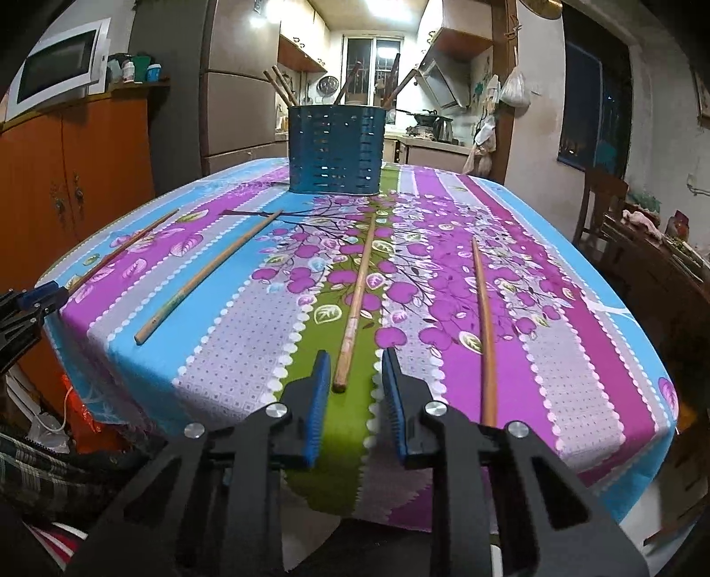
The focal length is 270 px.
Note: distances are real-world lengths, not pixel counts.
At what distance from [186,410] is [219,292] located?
0.303 ft

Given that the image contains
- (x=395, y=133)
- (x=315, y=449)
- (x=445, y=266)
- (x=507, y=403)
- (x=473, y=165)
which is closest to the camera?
(x=315, y=449)

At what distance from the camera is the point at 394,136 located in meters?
2.684

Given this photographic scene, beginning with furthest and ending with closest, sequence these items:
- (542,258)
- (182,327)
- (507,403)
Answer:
(542,258) → (182,327) → (507,403)

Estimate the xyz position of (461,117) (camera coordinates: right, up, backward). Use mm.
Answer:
(965, 1629, -2001)

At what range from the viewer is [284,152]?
5.464 ft

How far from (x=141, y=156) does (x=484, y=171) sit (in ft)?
5.710

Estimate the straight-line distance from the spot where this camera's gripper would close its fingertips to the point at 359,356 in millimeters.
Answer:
15

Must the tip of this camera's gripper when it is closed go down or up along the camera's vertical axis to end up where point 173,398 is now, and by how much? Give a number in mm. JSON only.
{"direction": "down", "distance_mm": 22}

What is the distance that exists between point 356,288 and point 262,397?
0.328 feet

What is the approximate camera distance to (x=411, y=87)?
2.729m

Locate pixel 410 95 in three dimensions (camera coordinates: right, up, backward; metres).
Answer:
(0.695, 2.559, -2.795)

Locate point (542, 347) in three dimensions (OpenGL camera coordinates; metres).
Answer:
(0.126, -0.036, -0.151)

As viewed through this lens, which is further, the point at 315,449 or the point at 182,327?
the point at 182,327

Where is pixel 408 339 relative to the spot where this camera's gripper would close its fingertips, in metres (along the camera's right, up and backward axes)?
(0.029, 0.010, -0.027)

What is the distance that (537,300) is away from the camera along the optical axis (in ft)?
0.646

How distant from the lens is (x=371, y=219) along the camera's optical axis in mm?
315

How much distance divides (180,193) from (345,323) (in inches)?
19.75

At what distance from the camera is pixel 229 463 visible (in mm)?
62

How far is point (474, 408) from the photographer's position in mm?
117

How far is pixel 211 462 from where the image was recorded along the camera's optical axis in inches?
2.36

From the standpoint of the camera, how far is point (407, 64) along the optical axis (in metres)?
2.569

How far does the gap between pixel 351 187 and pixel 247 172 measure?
34.9 centimetres

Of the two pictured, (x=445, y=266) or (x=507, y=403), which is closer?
(x=507, y=403)

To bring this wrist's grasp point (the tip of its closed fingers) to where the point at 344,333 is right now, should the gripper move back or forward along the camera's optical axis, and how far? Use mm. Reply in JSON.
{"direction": "forward", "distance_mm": 29}

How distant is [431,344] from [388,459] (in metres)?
0.073

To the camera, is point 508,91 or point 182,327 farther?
point 508,91
